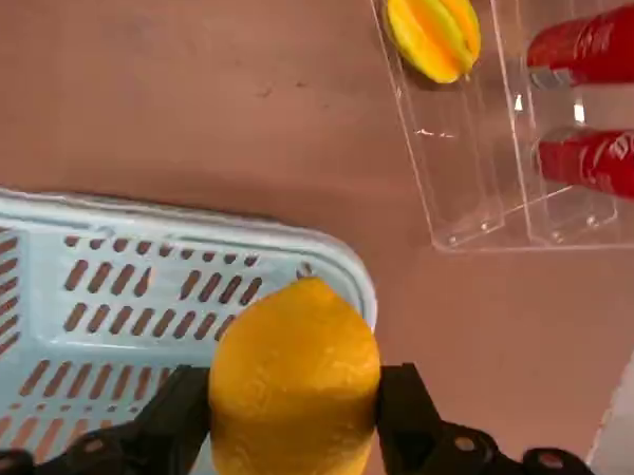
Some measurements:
From where the picture was taken, the yellow fruit at (294,386) is about 11.4 cm away.
Measured from the camera, the closer of pixel (476,435) and pixel (281,160) is pixel (476,435).
The estimated distance from the yellow fruit at (294,386) to pixel (620,98) is 53.5 cm.
